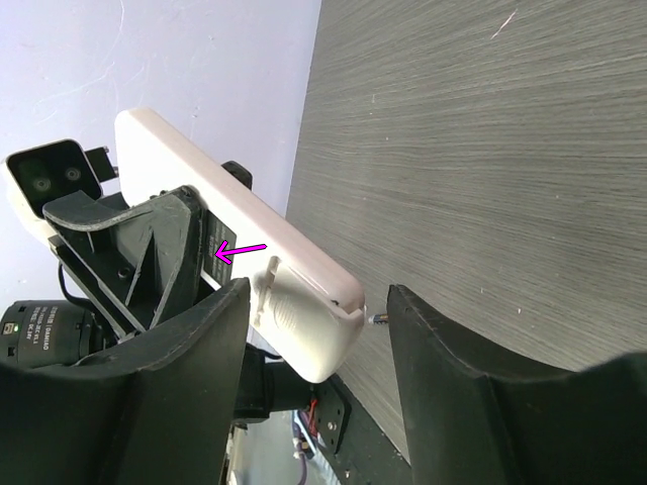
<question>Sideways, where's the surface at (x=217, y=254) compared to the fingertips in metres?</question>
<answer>0.041 m left.</answer>
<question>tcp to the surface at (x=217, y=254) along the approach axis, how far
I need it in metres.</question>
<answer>0.017 m.</answer>
